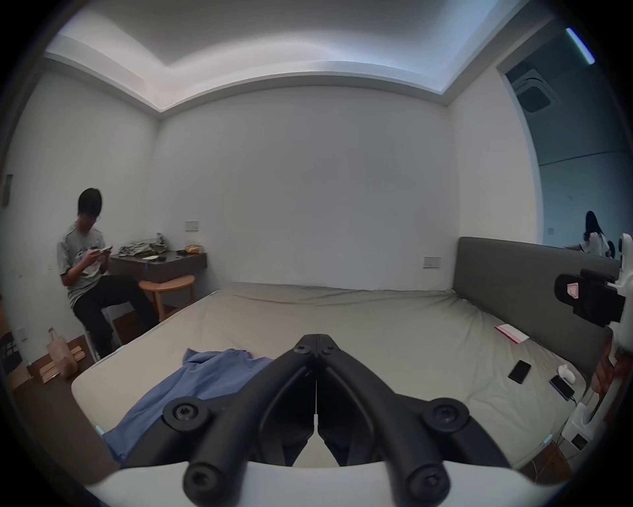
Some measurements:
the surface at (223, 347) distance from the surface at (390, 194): 5 feet
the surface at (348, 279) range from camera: 5 feet
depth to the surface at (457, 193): 4 feet
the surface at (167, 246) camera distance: 5 feet
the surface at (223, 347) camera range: 2 feet
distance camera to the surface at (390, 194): 5 feet
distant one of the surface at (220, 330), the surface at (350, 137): the surface at (350, 137)
